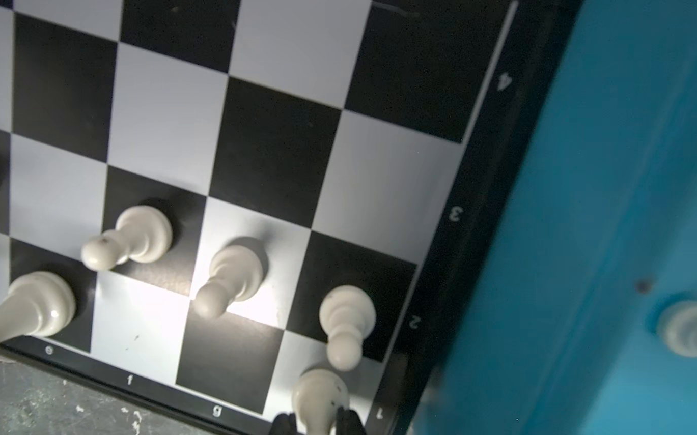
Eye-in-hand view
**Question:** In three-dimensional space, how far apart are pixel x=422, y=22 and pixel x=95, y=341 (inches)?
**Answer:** 5.3 inches.

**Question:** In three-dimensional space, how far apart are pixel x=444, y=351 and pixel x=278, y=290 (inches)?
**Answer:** 2.2 inches.

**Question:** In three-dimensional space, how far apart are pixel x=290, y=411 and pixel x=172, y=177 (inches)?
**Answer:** 3.1 inches.

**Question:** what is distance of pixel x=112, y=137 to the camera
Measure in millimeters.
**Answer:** 94 millimeters.

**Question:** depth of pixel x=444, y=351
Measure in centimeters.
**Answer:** 11.0 centimeters.

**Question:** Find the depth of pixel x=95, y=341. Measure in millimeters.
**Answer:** 107 millimeters.

